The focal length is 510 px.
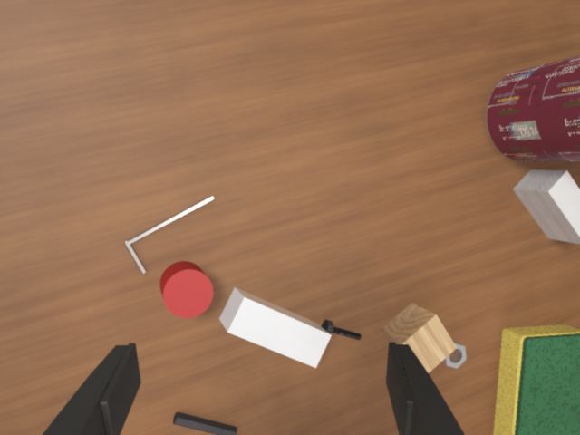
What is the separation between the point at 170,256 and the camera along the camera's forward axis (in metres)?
0.351

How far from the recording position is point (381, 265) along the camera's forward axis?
40.3 cm

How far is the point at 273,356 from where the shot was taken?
38.2 centimetres

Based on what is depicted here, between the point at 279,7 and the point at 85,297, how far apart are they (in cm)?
23.6

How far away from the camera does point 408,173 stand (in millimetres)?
402

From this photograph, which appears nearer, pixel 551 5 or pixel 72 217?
pixel 72 217

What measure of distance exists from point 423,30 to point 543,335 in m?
0.268

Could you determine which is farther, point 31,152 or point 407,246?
point 407,246

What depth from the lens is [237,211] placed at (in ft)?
1.190

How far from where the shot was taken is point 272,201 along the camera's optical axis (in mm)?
370

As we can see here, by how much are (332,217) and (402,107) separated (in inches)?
3.97

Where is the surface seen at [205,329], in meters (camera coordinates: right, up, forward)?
(-0.060, -0.079, 0.364)

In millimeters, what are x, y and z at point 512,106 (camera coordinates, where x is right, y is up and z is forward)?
(167, 83, 387)

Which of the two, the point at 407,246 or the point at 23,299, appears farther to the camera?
the point at 407,246

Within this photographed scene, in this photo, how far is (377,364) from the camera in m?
0.411

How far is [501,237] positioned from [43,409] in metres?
0.371

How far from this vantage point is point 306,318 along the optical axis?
38.7 centimetres
